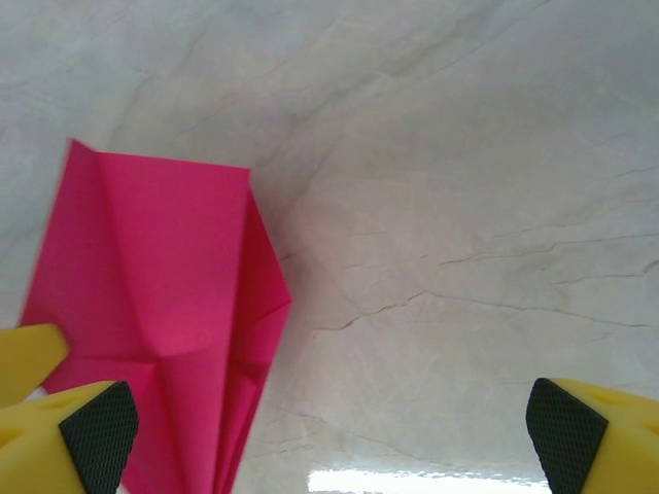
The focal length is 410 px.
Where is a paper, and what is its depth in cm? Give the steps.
Position in the image: (159, 280)
Edges: (31, 286), (274, 355)
Span in the image = sqrt((274 - 31)^2 + (355 - 286)^2) = 253 px
Physical span: about 11.2 cm
Distance from the camera = focal length * physical span / span in the image = 410 * 11.2 / 253 = 18.2 cm
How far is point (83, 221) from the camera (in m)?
0.177
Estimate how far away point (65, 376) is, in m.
0.167
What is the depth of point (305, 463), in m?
0.229
